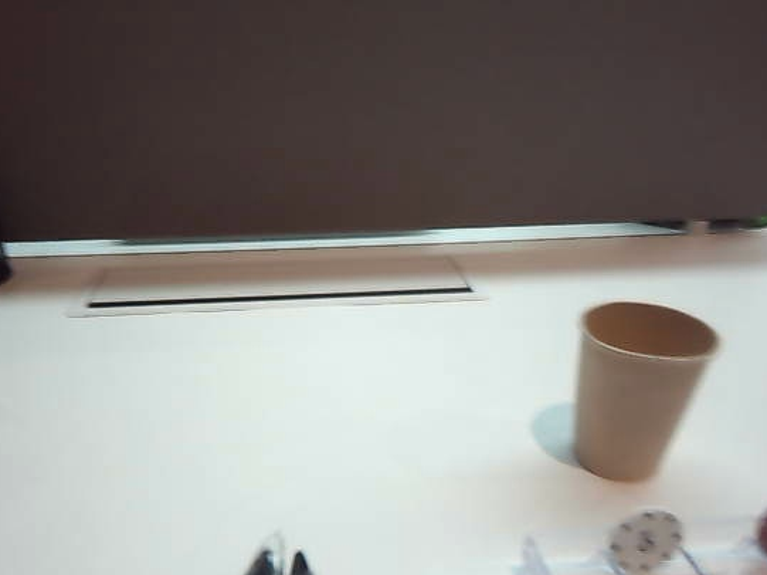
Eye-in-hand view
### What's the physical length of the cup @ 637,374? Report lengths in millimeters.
105

